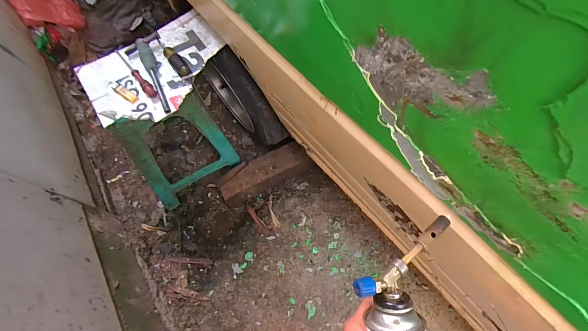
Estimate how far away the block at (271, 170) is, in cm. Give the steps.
Opposite edges: (221, 193), (305, 151)
Actual size parallel to the image plane ≈ 35.6 cm
Size in the image = √((305 - 221)² + (193 - 151)²) = 94 px
Focal length ≈ 300 px
Depth = focal length · actual size / size in the image = 300 · 35.6 / 94 = 113.6 cm
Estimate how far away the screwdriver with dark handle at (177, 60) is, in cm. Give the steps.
Opposite edges: (159, 39), (186, 76)
Actual size parallel to the image plane ≈ 12.3 cm
Size in the image = √((186 - 159)² + (76 - 39)²) = 46 px
Depth = focal length · actual size / size in the image = 300 · 12.3 / 46 = 80.2 cm
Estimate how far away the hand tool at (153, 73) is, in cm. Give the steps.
Opposite edges: (137, 39), (171, 112)
Actual size parallel to the image plane ≈ 21.0 cm
Size in the image = √((171 - 137)² + (112 - 39)²) = 81 px
Depth = focal length · actual size / size in the image = 300 · 21.0 / 81 = 77.8 cm
